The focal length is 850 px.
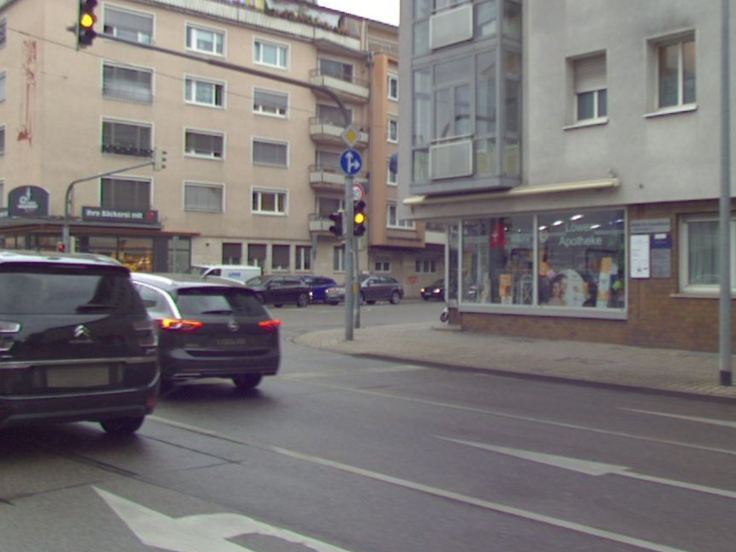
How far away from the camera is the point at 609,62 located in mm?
16686

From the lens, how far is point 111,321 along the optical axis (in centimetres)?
693

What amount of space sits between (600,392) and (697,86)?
255 inches

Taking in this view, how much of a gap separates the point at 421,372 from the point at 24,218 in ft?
101

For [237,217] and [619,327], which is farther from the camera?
[237,217]

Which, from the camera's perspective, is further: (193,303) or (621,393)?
(621,393)

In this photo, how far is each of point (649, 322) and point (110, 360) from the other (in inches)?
473

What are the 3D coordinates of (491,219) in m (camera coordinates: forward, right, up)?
(20.08, 2.92, 1.30)

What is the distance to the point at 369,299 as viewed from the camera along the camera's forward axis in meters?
40.8

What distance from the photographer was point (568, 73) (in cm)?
1761

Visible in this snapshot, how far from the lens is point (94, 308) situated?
678 cm

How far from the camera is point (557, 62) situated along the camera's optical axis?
17.7m

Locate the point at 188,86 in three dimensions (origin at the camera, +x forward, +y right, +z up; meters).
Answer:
(46.06, -9.73, 10.03)

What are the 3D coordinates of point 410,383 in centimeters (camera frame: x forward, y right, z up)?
(1223, 60, -149)

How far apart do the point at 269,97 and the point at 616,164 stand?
35197 millimetres

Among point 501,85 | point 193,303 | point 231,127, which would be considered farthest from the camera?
point 231,127

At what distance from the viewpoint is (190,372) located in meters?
9.28

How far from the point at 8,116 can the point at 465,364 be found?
1471 inches

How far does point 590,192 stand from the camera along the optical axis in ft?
56.0

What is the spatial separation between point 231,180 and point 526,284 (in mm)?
30905

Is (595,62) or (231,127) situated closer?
(595,62)

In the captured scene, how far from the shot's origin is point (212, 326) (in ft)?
31.0

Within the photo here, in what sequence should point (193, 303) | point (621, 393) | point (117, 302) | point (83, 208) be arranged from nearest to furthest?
point (117, 302) < point (193, 303) < point (621, 393) < point (83, 208)
